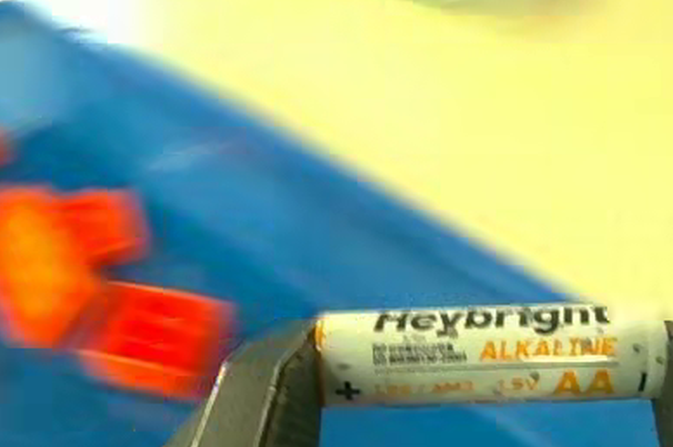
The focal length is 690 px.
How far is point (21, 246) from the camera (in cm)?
22.9
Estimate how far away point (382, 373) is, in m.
0.091
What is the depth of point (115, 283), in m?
0.226
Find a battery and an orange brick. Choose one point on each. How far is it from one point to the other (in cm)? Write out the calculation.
Battery: at (510, 352), depth ≈ 8.9 cm
Orange brick: at (32, 271), depth ≈ 22.4 cm
Offset across the image ≈ 13.2 cm
Depth offset = 22.4 - 8.9 = 13.5 cm
Total distance = sqrt(offset across the image^2 + depth offset^2) = sqrt(13.2^2 + 13.5^2) = 18.9 cm
